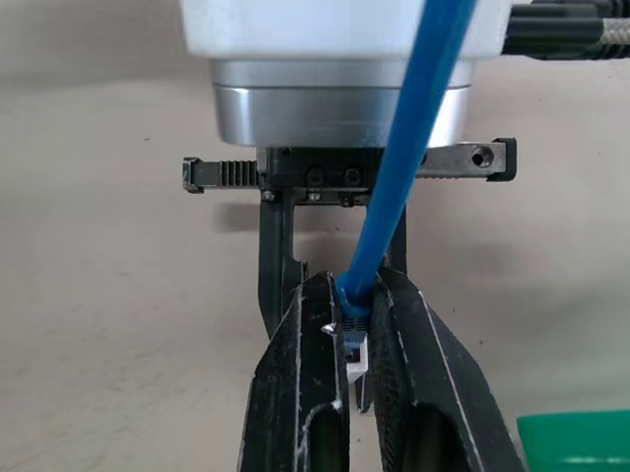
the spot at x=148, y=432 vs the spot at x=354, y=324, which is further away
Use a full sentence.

Between the spot at x=148, y=432 and the spot at x=354, y=324, the object deeper in the scene is the spot at x=148, y=432.

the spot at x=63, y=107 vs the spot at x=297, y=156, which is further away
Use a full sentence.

Between the spot at x=63, y=107 and the spot at x=297, y=156, the object deeper in the scene is the spot at x=63, y=107.

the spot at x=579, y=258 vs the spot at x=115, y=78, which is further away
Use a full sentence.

Between the spot at x=579, y=258 and the spot at x=115, y=78, the object deeper in the scene is the spot at x=115, y=78.

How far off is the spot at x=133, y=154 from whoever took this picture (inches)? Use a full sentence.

The picture puts the spot at x=133, y=154 at a depth of 6.7 inches.

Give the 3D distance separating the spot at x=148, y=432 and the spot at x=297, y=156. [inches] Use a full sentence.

The direct distance between the spot at x=148, y=432 and the spot at x=297, y=156 works out to 3.9 inches.

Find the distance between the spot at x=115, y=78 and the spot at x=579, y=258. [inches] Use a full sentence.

Between the spot at x=115, y=78 and the spot at x=579, y=258, the distance is 8.5 inches.

